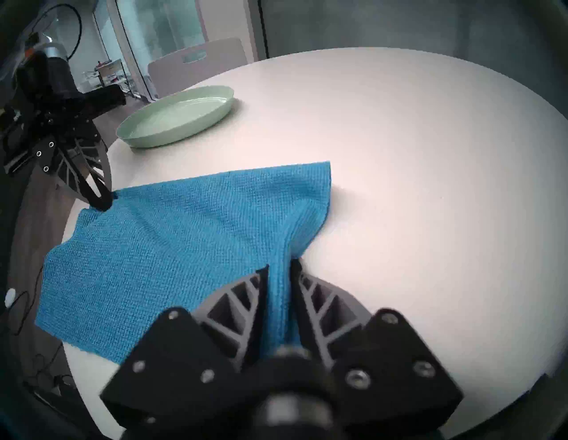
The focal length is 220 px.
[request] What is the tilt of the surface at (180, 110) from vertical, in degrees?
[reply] Approximately 88°
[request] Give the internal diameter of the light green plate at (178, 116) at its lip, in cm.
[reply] Approximately 18 cm
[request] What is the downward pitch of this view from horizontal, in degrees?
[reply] Approximately 48°
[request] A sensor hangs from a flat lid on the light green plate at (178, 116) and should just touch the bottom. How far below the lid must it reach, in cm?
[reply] Approximately 2 cm
